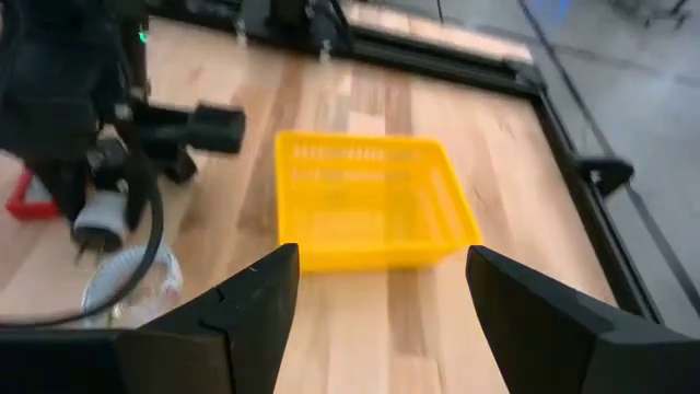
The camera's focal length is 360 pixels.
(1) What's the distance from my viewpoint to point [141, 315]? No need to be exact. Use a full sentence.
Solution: Point [141, 315] has a depth from the camera of 24 centimetres.
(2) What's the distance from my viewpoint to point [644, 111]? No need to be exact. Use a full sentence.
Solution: Point [644, 111] has a depth from the camera of 258 centimetres.
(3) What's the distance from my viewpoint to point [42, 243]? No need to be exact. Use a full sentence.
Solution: Point [42, 243] has a depth from the camera of 26 centimetres.
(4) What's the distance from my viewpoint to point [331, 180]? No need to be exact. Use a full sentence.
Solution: Point [331, 180] has a depth from the camera of 34 centimetres.
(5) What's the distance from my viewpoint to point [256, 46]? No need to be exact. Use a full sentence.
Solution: Point [256, 46] has a depth from the camera of 46 centimetres.
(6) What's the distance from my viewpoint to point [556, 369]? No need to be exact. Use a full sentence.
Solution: Point [556, 369] has a depth from the camera of 7 centimetres.
